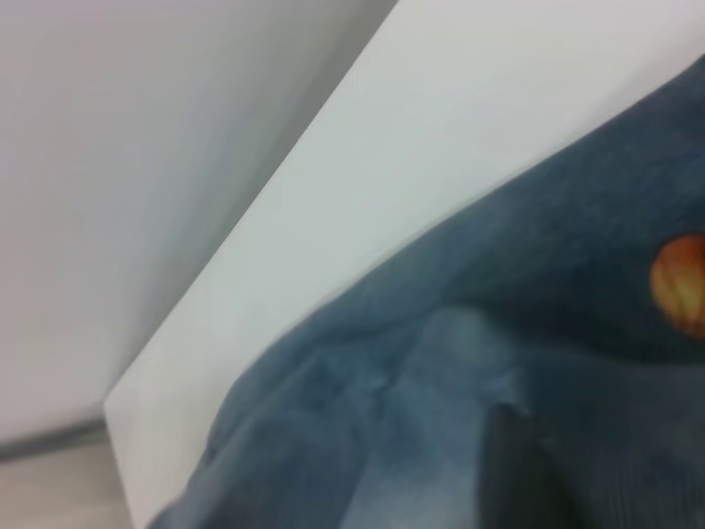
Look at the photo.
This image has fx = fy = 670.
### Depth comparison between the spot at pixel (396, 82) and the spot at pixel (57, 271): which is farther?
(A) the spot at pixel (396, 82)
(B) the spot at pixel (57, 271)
B

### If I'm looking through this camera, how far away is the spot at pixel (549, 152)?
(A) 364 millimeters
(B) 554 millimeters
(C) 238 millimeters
C

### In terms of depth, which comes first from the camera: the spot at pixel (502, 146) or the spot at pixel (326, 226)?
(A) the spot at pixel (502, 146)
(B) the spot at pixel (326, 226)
A

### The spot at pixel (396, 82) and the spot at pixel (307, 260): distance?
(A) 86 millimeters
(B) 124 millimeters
B

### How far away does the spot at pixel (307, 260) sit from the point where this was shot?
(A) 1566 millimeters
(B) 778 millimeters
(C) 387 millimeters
C

